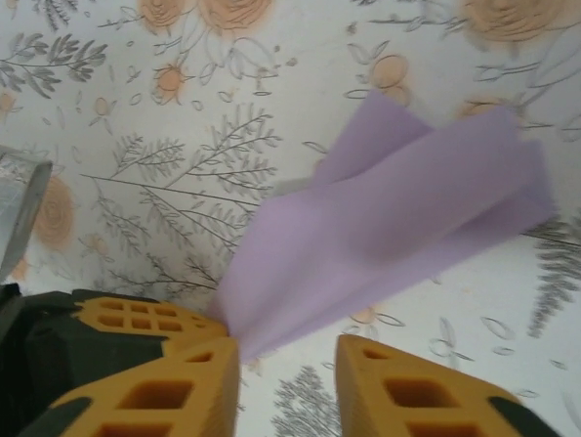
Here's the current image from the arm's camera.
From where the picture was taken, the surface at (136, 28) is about 19 centimetres away.
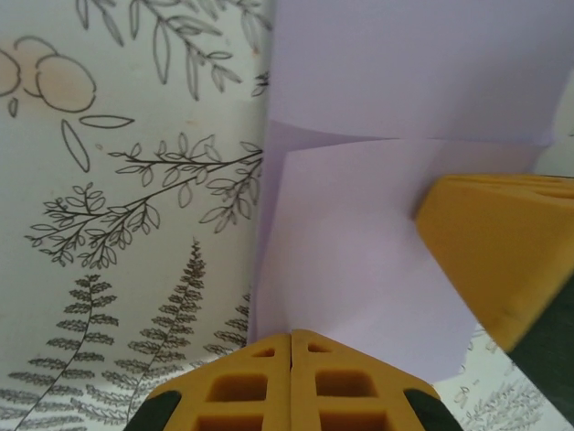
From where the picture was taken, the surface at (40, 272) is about 7 centimetres away.
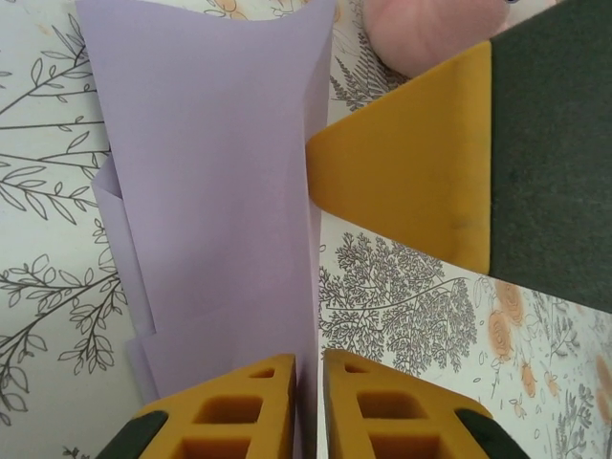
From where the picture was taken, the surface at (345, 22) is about 24 centimetres away.
